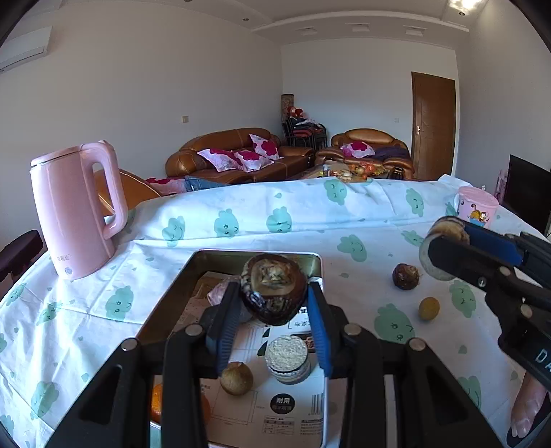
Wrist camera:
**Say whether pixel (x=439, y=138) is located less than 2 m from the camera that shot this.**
no

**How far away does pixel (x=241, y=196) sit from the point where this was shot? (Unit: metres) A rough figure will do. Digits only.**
0.4

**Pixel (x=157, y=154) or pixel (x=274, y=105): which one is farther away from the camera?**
pixel (x=274, y=105)

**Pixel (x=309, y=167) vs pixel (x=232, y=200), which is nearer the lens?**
pixel (x=232, y=200)

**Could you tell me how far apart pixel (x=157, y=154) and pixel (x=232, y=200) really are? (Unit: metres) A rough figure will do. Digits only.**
2.3

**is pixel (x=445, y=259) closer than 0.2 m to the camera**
yes

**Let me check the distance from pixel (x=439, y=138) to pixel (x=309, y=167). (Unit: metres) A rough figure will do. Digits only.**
2.6

